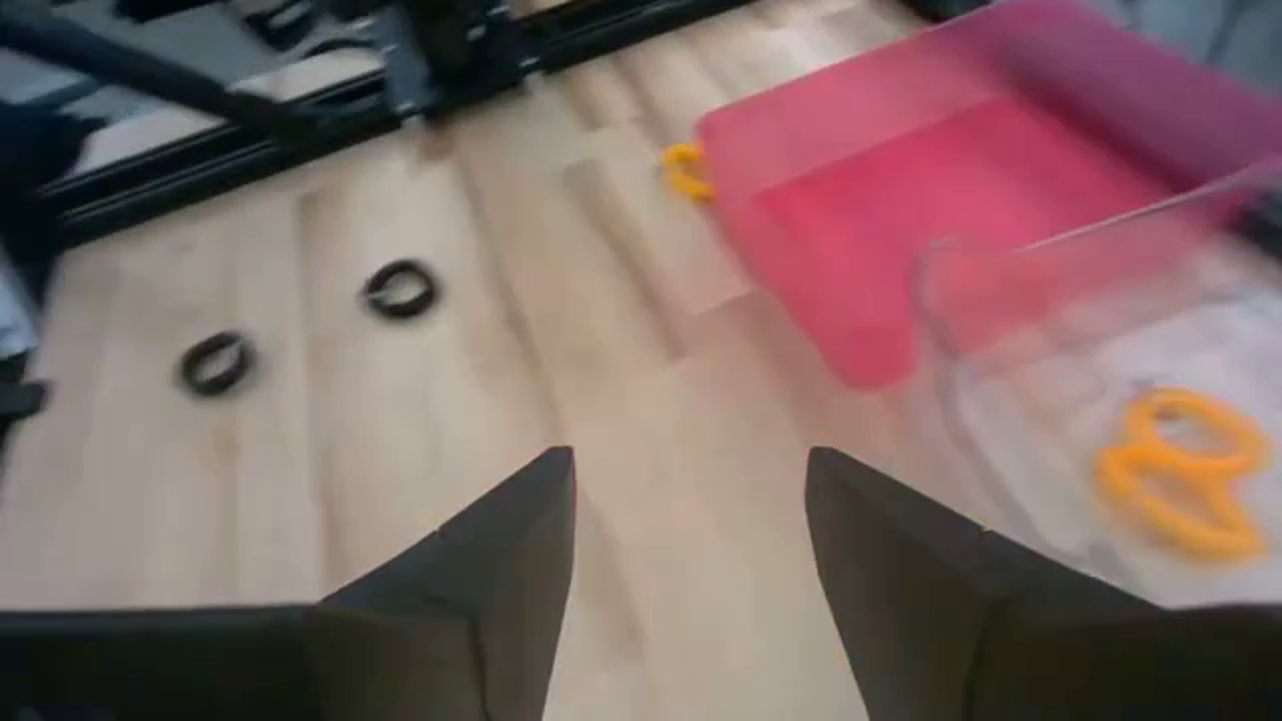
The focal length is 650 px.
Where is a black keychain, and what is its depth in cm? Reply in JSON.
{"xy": [225, 343], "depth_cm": 41.8}
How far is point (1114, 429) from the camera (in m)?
0.303
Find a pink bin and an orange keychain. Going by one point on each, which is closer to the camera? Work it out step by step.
Pink bin: pixel (1008, 129), depth ≈ 43.0 cm
Orange keychain: pixel (1226, 539), depth ≈ 26.3 cm
Compare the depths: 26.3 < 43.0
Answer: orange keychain
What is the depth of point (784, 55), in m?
0.520
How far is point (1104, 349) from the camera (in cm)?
32.8
